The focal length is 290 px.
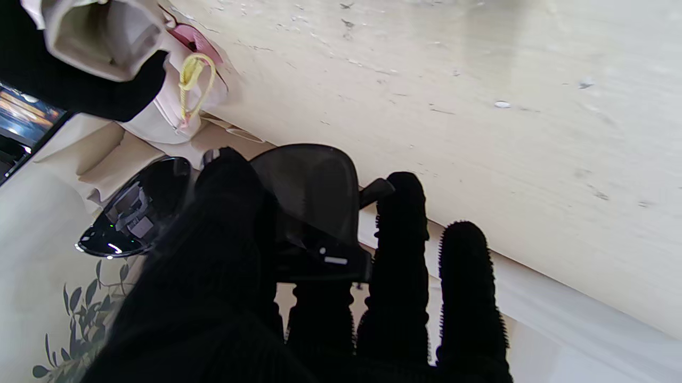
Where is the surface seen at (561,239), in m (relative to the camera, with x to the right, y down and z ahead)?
(0.236, 0.043, 0.290)

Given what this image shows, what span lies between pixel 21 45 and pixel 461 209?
0.419m

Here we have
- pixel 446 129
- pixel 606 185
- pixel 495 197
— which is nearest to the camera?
pixel 606 185

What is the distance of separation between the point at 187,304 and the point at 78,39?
8.85 inches

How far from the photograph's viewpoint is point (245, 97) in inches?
18.54

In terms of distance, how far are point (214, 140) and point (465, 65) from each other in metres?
0.604

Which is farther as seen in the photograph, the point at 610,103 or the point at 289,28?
the point at 289,28

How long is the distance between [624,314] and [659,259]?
0.196m

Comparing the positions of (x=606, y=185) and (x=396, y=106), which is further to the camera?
(x=396, y=106)

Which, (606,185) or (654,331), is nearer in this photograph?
(606,185)

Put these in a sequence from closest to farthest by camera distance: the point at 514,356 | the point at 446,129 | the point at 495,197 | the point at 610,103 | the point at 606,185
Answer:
1. the point at 610,103
2. the point at 606,185
3. the point at 446,129
4. the point at 495,197
5. the point at 514,356

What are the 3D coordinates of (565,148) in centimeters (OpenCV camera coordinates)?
(15.5, -3.2, 18.6)

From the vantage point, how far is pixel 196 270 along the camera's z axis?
6.0 centimetres

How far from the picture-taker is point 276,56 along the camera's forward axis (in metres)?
0.304

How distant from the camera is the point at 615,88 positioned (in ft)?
0.450

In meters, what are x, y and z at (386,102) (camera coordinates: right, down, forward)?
(0.053, -0.085, 0.262)

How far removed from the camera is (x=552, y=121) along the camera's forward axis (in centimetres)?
17.5

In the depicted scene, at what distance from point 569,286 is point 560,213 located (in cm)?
20.4

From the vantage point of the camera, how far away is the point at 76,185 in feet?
2.390

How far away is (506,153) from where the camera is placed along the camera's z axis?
0.225 meters

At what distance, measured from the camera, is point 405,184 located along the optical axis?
0.112 metres

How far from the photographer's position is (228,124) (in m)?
0.654

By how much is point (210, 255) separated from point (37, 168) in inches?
38.54
